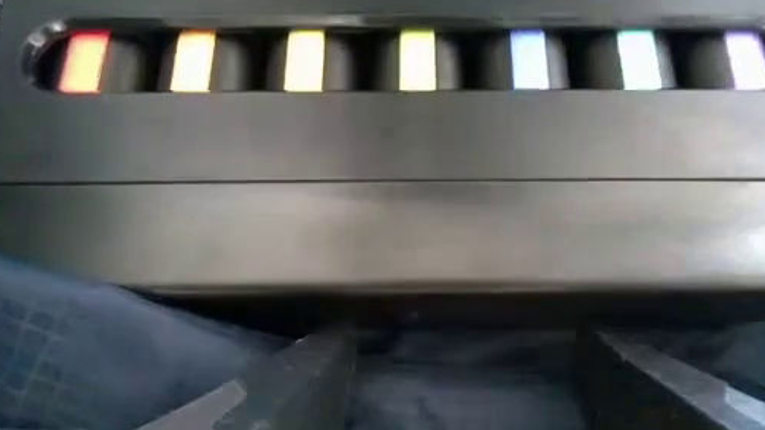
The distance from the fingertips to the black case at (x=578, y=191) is 4.3cm.
